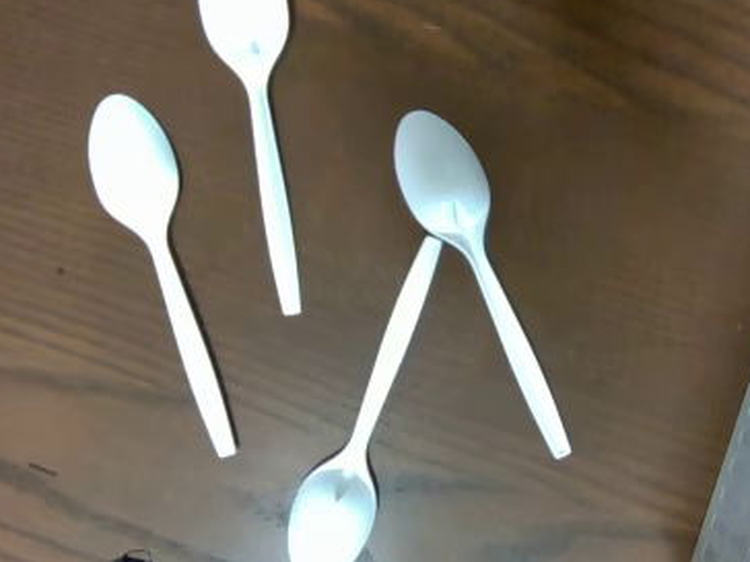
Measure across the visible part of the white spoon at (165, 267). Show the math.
Real size: about 16.6 cm
Edges: (109, 98), (228, 453)
Size in pixels = sqrt((228 - 109)^2 + (453 - 98)^2) = 374 px
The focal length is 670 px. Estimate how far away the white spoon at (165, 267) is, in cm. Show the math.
Depth = focal length * real size / size in pixels = 670 * 16.6 / 374 = 29.7 cm
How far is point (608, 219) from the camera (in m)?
0.302
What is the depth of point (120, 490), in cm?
30.4
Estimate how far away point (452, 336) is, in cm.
30.3
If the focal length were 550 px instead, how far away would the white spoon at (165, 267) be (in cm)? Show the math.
Depth = focal length * real size / size in pixels = 550 * 16.6 / 374 = 24.4 cm
